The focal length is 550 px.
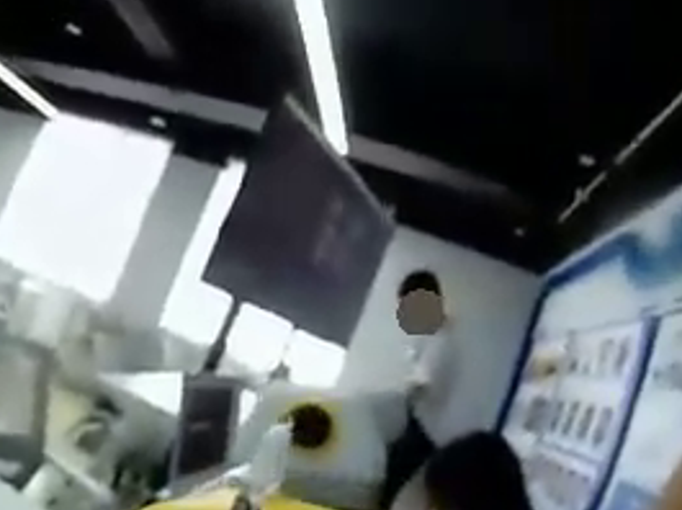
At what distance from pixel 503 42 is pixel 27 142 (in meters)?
4.63

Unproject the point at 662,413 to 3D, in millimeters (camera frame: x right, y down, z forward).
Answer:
(1272, 606, 1782)

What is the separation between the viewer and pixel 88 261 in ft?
14.94

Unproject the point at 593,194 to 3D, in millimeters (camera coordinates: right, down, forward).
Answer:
(1678, -375, 3304)

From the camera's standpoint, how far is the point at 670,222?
7.510 feet

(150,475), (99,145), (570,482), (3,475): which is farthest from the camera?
(99,145)

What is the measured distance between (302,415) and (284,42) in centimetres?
330.5

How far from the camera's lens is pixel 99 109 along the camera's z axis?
4790 millimetres

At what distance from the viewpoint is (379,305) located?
4377mm

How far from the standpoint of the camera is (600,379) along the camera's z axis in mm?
2529

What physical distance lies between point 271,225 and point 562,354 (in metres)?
2.92

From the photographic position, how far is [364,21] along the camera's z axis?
267.6 cm

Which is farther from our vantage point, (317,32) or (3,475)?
(317,32)

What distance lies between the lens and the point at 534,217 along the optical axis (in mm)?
3812

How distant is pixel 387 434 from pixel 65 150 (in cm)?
543.8

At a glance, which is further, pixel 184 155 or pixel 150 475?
pixel 184 155

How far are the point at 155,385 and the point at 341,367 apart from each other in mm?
1963

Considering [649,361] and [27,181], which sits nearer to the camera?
[649,361]

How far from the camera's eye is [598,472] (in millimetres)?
2098

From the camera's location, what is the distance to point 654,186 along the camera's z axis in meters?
2.58

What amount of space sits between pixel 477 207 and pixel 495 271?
708mm

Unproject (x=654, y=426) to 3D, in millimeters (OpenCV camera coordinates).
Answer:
(1251, 658, 1796)

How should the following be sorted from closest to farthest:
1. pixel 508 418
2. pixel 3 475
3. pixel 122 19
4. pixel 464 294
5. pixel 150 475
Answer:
pixel 3 475 < pixel 150 475 < pixel 122 19 < pixel 508 418 < pixel 464 294
